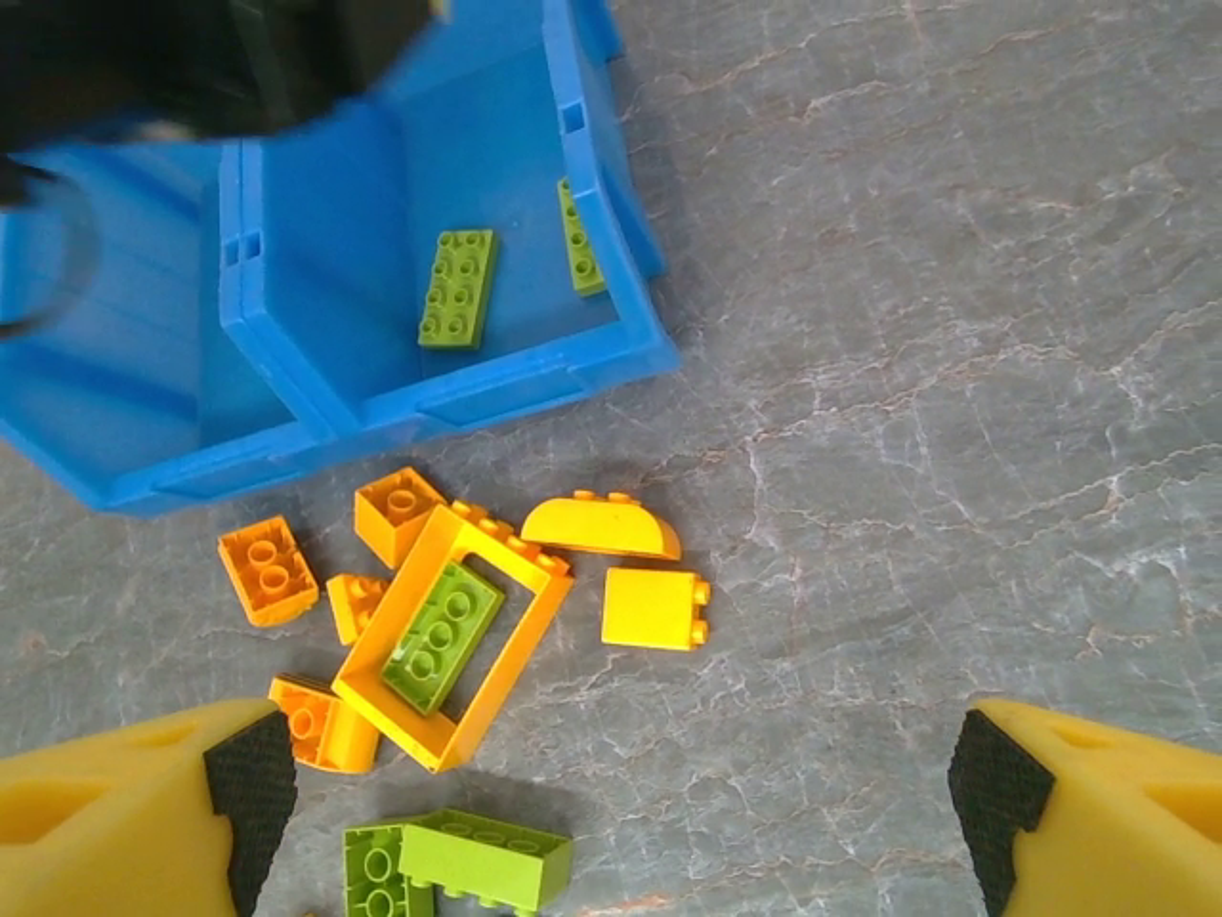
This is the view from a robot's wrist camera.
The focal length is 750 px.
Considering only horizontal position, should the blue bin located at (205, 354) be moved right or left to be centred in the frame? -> Right.
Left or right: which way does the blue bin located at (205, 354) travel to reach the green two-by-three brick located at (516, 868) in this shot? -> Right.
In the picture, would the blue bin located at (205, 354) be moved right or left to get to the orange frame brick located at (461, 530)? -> Right.
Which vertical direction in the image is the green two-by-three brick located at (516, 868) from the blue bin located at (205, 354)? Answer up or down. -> Down.
